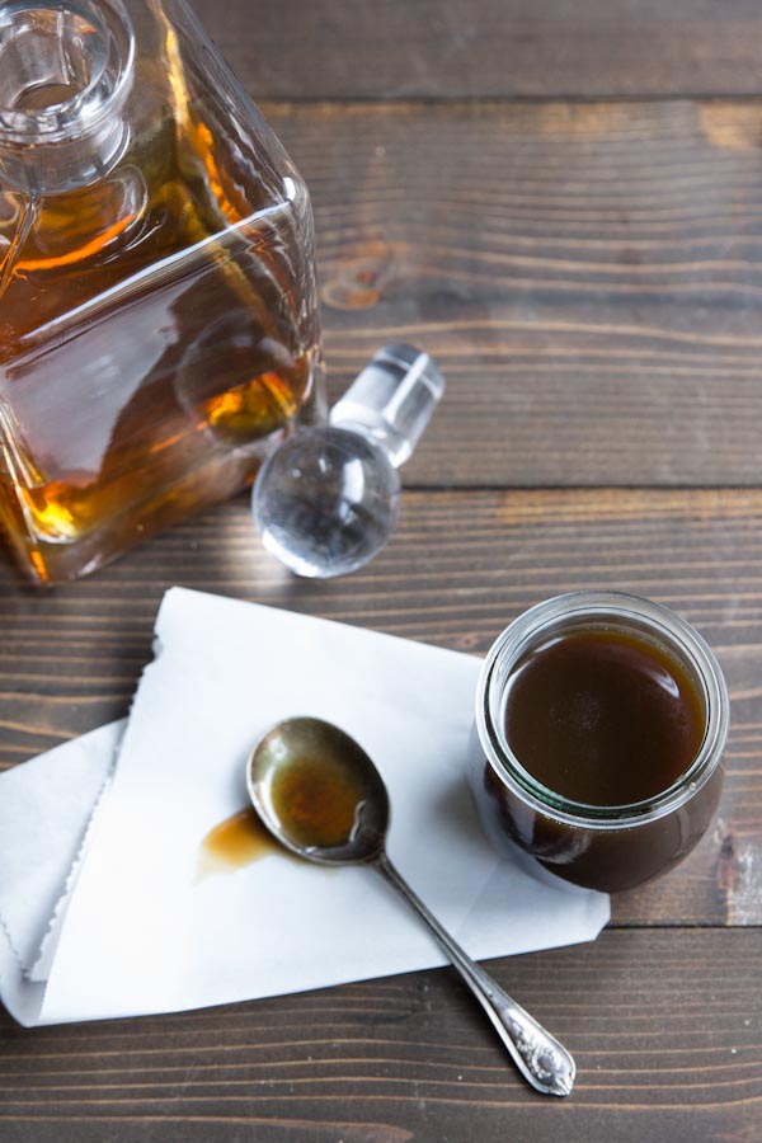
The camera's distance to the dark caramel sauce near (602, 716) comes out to 0.615m.
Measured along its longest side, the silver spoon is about 0.139m.
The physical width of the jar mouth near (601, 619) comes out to 0.069m.
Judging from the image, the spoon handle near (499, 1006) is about 0.087m long.
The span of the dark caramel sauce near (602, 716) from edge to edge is 0.054m.
